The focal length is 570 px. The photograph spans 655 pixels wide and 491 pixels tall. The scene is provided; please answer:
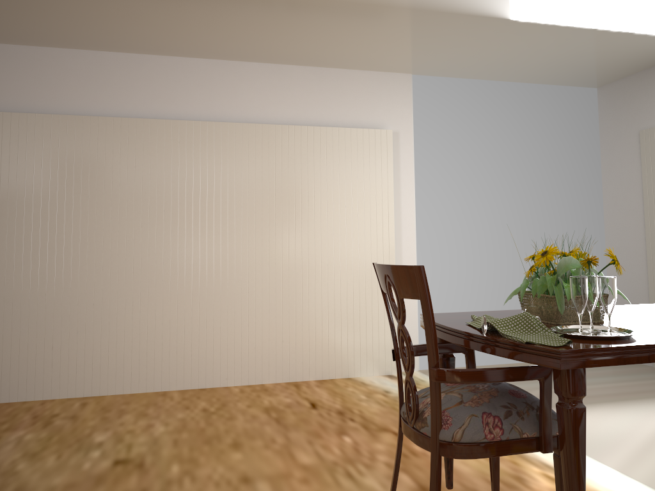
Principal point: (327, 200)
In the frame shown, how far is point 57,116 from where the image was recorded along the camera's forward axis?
13.0ft

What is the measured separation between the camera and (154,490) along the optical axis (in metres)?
2.34

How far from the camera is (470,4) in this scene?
11.2 ft

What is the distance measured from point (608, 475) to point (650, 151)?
3.08m

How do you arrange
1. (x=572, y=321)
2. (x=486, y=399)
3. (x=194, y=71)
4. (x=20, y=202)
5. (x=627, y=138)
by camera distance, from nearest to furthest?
(x=486, y=399) → (x=572, y=321) → (x=20, y=202) → (x=194, y=71) → (x=627, y=138)

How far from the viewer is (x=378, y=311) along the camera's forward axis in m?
4.44

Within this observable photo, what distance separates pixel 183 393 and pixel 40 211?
5.23ft

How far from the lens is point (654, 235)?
4.60 m

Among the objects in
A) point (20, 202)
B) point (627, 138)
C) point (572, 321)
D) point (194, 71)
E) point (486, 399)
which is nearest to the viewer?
point (486, 399)

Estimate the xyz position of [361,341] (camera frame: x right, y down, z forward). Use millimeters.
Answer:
(266, 1098, 4388)

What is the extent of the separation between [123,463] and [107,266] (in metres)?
1.64

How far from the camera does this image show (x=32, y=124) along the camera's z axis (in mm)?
3917

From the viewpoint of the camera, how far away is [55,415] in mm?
3433

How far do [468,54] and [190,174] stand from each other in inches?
89.6

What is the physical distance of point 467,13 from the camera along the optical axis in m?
3.54

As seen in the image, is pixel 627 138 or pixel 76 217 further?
pixel 627 138

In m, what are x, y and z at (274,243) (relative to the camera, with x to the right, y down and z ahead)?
(-0.40, 0.33, 4.28)

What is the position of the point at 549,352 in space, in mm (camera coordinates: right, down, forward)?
(494, 340, 1261)

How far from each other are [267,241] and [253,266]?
0.22 m

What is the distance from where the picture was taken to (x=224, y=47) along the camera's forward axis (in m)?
4.10

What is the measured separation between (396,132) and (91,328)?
2755 millimetres

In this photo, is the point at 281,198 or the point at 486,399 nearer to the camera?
the point at 486,399

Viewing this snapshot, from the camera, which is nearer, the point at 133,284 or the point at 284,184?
the point at 133,284
